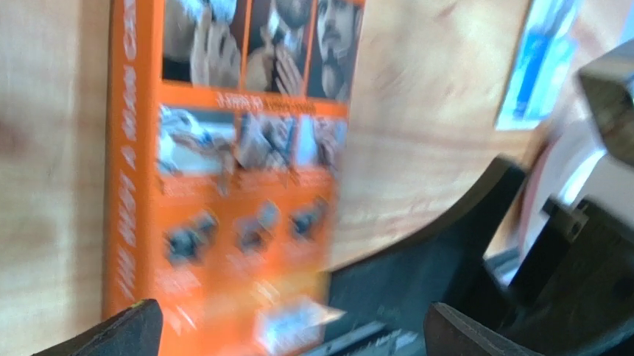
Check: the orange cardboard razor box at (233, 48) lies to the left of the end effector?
Yes
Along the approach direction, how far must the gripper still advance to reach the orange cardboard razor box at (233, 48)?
About 0.076 m
